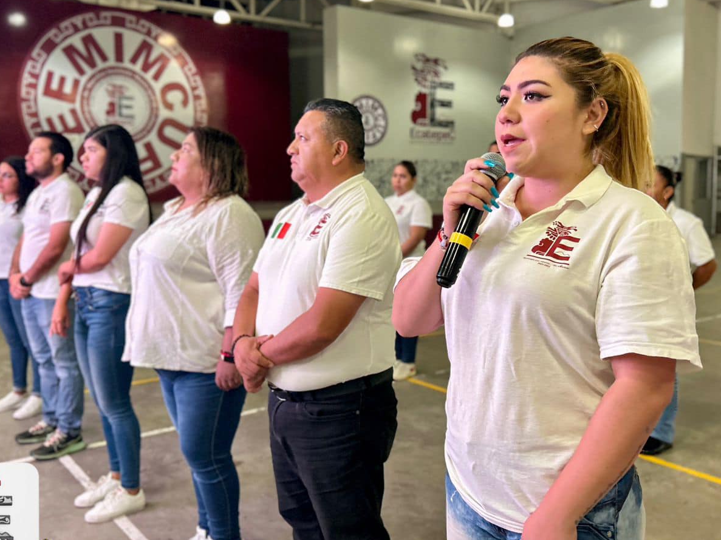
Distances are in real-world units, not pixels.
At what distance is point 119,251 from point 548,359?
2230 millimetres

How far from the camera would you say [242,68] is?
14.3 meters

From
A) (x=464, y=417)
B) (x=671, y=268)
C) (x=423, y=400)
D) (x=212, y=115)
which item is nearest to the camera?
(x=671, y=268)

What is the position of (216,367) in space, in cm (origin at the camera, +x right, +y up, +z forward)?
(-46, -31, 232)

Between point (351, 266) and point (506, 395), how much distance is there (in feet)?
2.53

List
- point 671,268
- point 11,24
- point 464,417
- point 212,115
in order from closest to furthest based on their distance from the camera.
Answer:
point 671,268 < point 464,417 < point 11,24 < point 212,115

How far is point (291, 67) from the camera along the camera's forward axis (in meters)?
16.2

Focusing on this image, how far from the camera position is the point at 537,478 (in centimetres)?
112

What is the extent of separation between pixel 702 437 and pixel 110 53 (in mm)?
11337

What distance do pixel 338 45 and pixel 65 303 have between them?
1073cm

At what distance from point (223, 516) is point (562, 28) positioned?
46.0 ft

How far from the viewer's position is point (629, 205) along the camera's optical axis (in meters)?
1.02

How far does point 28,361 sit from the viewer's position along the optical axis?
498 centimetres

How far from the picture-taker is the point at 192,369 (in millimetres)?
2335

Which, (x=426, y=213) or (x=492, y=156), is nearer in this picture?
(x=492, y=156)

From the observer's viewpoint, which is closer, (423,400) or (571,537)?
(571,537)

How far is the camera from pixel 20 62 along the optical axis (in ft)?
37.9

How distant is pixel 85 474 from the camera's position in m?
3.29

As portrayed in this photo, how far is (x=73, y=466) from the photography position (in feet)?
11.1

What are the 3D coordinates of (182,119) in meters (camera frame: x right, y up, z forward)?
(-3.31, 2.80, 13.37)

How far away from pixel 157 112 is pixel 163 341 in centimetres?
1147

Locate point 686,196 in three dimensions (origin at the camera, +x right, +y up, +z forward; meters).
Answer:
(6.61, 1.49, 14.34)

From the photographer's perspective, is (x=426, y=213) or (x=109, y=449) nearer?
(x=109, y=449)
